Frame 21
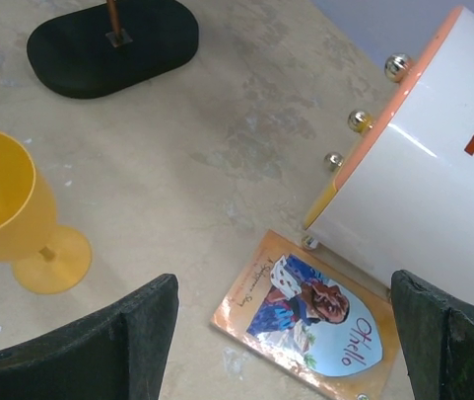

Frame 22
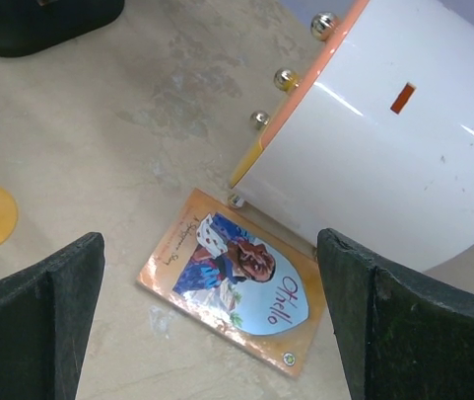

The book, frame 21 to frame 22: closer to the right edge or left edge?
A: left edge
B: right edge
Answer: A
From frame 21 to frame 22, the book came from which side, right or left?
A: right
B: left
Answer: A
